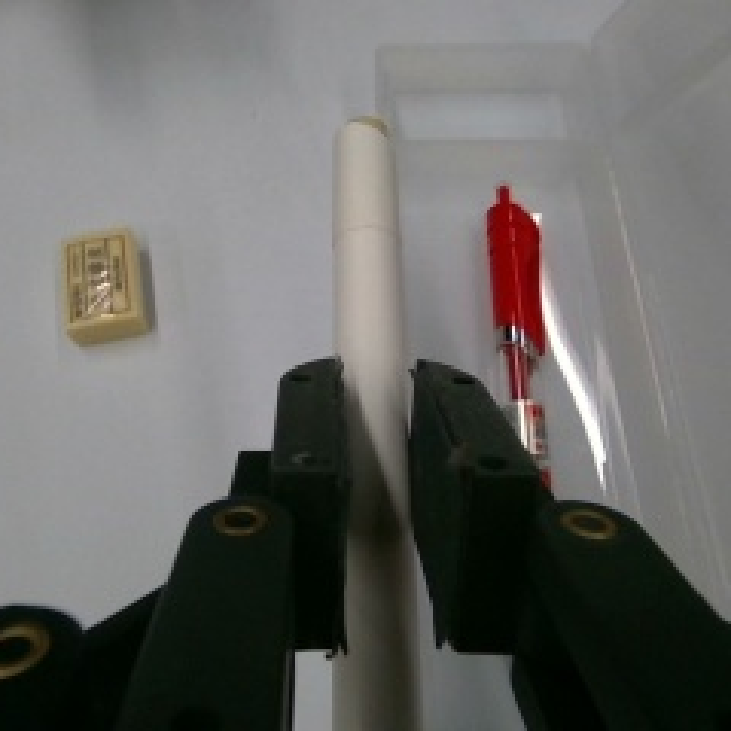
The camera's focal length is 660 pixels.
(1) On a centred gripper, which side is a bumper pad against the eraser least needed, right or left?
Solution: right
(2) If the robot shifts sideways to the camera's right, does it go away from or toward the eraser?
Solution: away from
